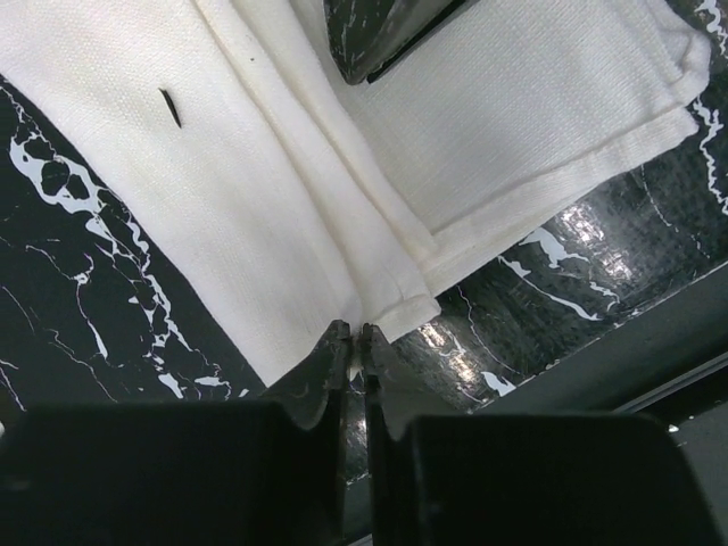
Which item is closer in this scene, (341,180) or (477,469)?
(477,469)

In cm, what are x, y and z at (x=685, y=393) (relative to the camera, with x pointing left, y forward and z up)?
(-11.5, 15.7, -4.2)

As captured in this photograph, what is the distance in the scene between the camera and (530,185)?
0.137 meters

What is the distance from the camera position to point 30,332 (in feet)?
0.685

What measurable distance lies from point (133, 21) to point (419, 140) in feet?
0.321

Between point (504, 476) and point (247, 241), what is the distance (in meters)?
0.137

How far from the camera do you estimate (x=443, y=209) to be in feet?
0.480

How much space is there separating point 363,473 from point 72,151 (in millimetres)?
180

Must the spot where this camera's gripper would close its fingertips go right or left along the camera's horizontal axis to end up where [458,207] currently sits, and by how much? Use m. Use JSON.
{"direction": "right", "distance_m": 0.032}

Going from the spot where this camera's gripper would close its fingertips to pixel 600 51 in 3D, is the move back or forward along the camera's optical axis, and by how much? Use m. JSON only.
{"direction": "back", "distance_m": 0.029}

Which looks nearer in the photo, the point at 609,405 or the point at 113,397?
the point at 609,405

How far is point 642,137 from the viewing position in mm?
124

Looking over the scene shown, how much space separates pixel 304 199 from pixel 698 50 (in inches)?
4.71

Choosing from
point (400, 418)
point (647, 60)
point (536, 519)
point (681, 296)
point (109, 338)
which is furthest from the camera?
point (109, 338)

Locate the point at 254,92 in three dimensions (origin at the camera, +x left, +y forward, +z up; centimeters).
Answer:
(3.5, 14.0, 5.9)

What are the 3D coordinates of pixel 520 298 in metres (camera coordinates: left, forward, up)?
(-0.055, 0.157, -0.008)

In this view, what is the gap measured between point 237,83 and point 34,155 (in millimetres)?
99

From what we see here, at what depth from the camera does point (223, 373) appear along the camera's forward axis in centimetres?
19.5

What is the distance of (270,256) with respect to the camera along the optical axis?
6.14 inches

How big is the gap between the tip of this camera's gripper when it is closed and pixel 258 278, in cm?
4.2

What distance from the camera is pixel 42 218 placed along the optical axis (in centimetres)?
18.5

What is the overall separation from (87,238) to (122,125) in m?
0.062

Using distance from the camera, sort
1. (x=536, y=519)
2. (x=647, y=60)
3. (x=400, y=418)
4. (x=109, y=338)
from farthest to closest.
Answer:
(x=109, y=338)
(x=647, y=60)
(x=400, y=418)
(x=536, y=519)

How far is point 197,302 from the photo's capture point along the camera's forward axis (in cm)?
18.4

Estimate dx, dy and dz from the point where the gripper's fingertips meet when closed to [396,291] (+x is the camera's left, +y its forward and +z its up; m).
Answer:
(-0.012, 0.003, 0.014)

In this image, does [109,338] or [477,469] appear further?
[109,338]

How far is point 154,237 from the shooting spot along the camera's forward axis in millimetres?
160
